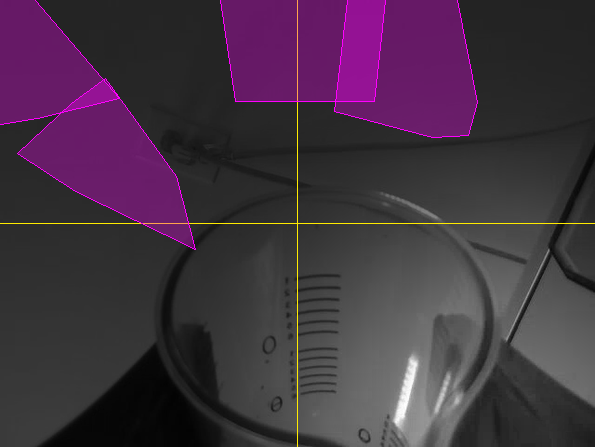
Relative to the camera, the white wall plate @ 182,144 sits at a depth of 776 millimeters.
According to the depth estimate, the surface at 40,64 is 723 millimeters from the camera.
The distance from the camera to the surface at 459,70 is 877 millimeters.
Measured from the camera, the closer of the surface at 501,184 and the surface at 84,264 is the surface at 84,264.
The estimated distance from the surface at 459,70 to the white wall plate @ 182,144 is 439 millimeters.
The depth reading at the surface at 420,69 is 861 millimeters.
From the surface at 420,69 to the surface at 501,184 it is 236 millimeters.
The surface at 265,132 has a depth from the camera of 818 millimeters.
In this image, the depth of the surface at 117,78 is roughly 748 millimeters.
